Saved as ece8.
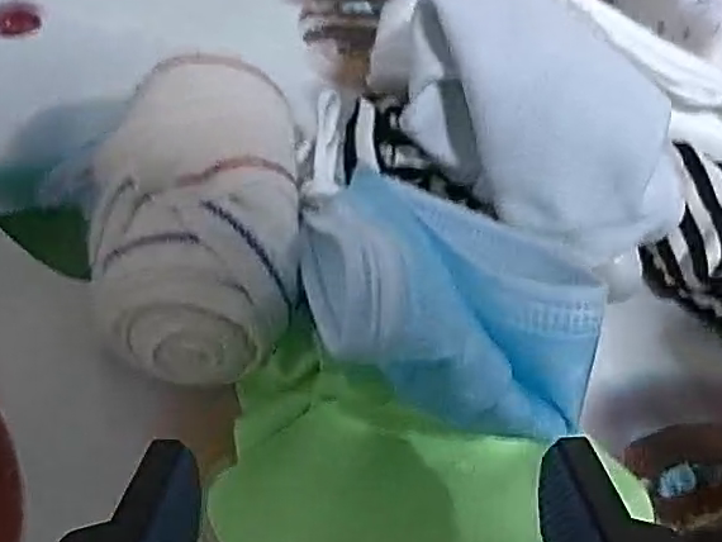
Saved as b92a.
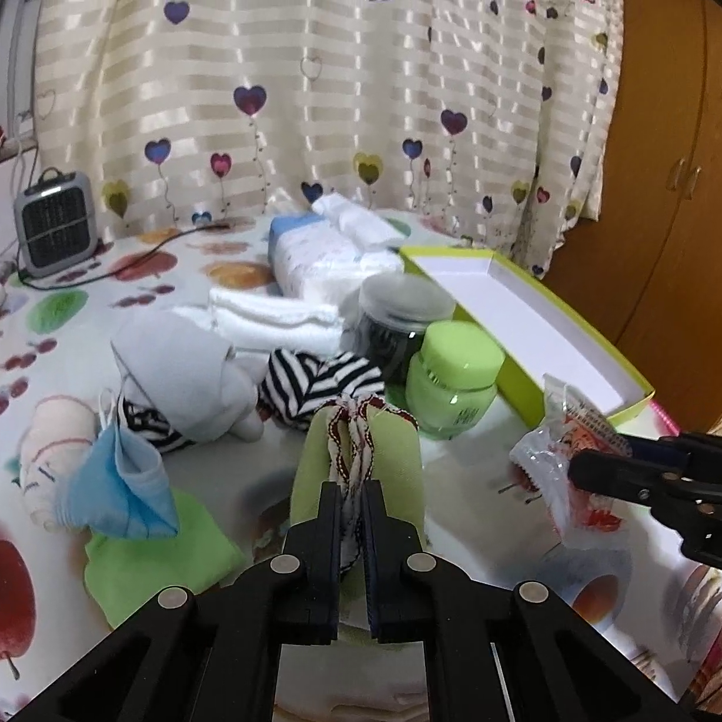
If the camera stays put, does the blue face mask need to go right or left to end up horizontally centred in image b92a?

right

